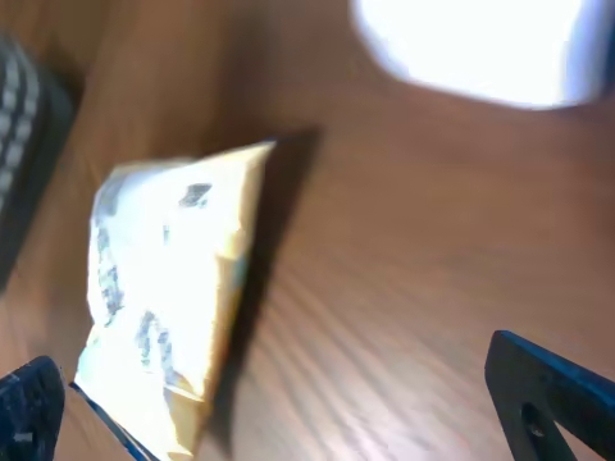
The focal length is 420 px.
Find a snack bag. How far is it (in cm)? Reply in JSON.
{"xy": [176, 206], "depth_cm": 24.3}
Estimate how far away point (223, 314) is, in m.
0.250
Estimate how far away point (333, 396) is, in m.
0.221
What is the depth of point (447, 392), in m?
0.184
